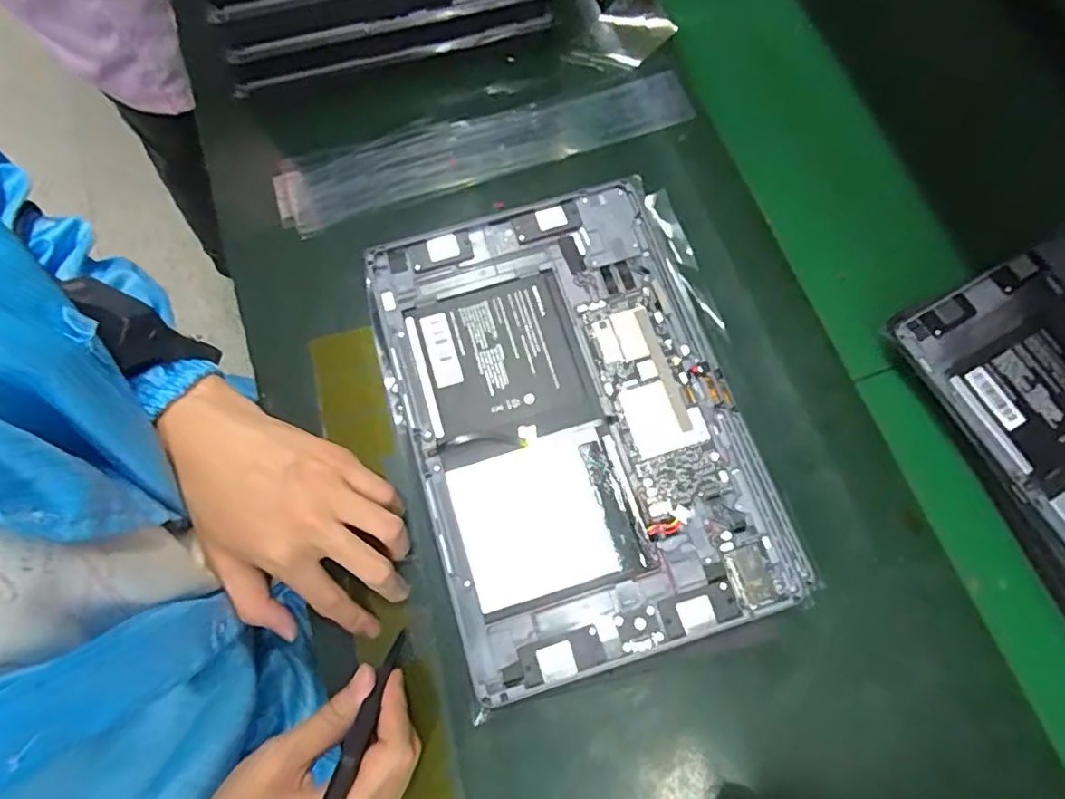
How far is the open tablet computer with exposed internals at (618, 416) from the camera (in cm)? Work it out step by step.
Edges: (493, 215), (654, 656)
Real size ≈ 25.5 cm
Size in pixels = √((654 − 493)² + (656 − 215)²) = 469 px
Focal length ≈ 600 px
Distance = focal length × real size / size in pixels = 600 × 25.5 / 469 = 32.6 cm
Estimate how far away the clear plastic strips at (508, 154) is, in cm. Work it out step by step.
Edges: (278, 209), (683, 85)
Real size ≈ 34.0 cm
Size in pixels = √((683 − 278)² + (209 − 85)²) = 424 px
Distance = focal length × real size / size in pixels = 600 × 34.0 / 424 = 48.1 cm
